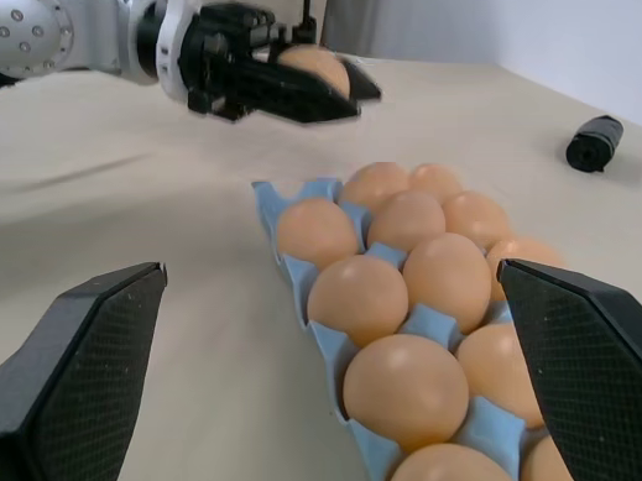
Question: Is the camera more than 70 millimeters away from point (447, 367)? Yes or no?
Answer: Yes.

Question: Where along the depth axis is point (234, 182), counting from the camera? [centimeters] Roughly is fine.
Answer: Roughly 36 centimeters from the viewpoint.

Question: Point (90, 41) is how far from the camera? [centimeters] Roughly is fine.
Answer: Somewhere near 27 centimeters.

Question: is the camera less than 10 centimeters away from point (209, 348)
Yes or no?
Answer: No.

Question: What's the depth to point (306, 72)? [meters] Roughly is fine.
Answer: Point (306, 72) sits about 0.26 meters away.

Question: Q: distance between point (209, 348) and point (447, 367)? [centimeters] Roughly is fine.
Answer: Looks like 11 centimeters.

